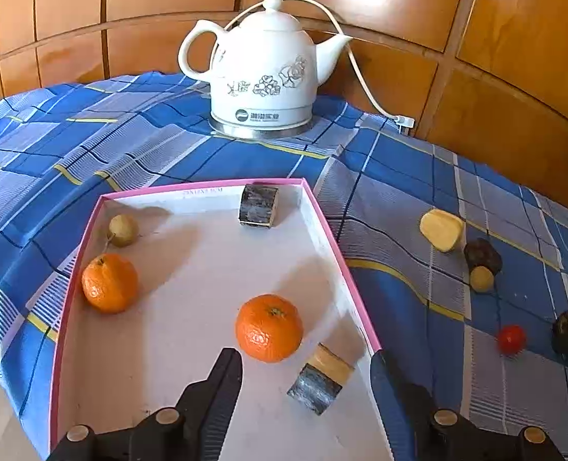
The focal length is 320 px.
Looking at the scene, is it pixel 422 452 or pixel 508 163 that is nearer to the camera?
pixel 422 452

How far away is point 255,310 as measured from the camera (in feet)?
0.554

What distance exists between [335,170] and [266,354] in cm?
23.2

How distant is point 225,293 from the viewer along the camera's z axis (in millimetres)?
216

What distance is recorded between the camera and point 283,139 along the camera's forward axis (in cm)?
40.8

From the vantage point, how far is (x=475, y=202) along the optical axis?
37.0cm

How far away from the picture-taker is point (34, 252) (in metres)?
0.203

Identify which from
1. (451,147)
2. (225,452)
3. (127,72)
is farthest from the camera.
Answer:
(127,72)

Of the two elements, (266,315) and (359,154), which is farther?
(359,154)

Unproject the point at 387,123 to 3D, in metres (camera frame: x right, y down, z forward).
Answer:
(0.182, -0.197, 0.522)

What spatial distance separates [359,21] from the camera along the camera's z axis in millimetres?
439

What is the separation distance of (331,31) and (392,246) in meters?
0.421

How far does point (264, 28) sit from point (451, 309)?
0.381m

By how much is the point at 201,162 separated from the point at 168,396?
26.1 centimetres

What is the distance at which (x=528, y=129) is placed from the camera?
420mm

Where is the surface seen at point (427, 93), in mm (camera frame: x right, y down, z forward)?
(242, -247, 471)

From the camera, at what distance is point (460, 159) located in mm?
467

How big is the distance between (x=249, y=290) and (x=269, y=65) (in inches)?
10.89

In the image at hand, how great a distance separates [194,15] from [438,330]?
67.6 cm

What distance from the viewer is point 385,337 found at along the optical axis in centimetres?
18.8

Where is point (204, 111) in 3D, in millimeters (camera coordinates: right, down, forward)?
(-127, -191, 463)

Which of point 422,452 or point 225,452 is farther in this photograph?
point 225,452

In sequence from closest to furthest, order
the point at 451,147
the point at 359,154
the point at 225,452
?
the point at 225,452 → the point at 359,154 → the point at 451,147
